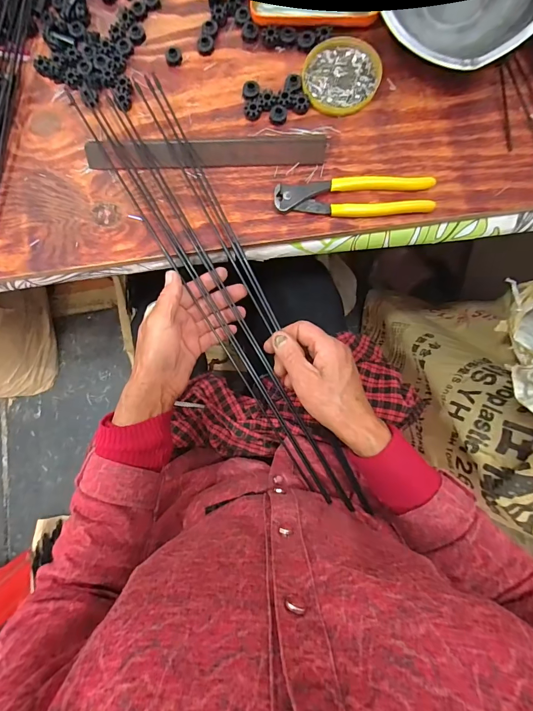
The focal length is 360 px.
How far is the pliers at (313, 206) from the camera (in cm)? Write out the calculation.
Opposite edges: (274, 193), (435, 184)
Physical size parallel to the image plane ≈ 17.3 cm
Size in the image = √((435 − 274)² + (193 − 184)²) = 161 px
Distance from the camera = focal length × physical size / size in the image = 360 × 17.3 / 161 = 38.7 cm
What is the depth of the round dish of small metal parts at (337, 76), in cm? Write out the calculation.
Opposite edges: (300, 76), (382, 76)
Physical size parallel to the image plane ≈ 9.0 cm
Size in the image = 382 − 300 = 82 px
Distance from the camera = focal length × physical size / size in the image = 360 × 9.0 / 82 = 39.5 cm
